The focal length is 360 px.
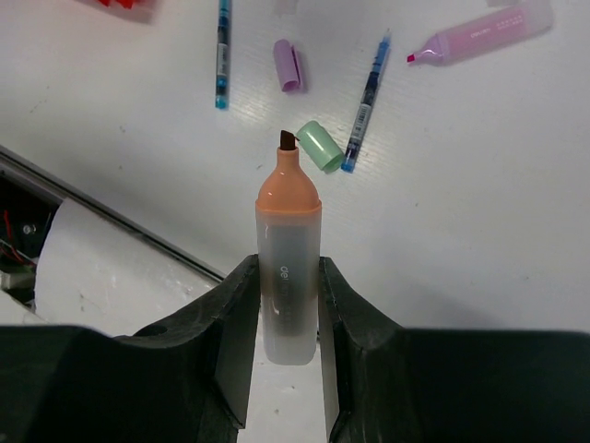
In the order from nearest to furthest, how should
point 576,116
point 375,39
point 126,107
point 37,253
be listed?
point 576,116, point 375,39, point 126,107, point 37,253

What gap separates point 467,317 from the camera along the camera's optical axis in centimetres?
29.0

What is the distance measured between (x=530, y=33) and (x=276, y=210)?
0.273 m

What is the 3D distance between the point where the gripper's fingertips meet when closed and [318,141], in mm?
180

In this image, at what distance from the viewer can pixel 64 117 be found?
405mm

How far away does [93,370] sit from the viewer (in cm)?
3.7

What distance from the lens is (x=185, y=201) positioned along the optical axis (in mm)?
362

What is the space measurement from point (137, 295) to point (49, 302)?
0.128 meters

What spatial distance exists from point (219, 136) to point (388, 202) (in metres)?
0.172

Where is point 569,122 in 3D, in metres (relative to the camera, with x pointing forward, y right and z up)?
(0.267, 0.199, 0.072)

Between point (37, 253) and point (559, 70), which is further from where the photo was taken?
point (37, 253)

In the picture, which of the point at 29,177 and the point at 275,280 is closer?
the point at 275,280

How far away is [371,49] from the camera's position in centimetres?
30.7

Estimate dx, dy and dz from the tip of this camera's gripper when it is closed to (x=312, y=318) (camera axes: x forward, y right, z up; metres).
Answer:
(0.002, 0.010, -0.023)

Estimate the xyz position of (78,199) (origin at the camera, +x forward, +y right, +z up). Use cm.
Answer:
(40.5, -25.3, 2.2)

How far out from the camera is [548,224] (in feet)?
0.893

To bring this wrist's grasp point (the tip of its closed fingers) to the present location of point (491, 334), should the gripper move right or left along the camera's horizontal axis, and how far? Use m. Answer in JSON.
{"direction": "right", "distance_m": 0.023}

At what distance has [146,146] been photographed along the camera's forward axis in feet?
1.228

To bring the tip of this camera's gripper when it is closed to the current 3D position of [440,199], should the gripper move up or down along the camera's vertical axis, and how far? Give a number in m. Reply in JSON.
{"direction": "up", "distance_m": 0.035}

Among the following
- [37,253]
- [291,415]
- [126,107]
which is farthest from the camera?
[37,253]

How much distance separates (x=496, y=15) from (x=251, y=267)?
0.933 ft

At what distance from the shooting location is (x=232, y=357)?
87 mm

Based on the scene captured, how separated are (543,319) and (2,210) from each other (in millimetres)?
563

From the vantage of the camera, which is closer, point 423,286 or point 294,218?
point 294,218

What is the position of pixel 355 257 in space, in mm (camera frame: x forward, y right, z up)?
(315, 45, -33)

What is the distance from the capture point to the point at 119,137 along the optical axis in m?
0.384
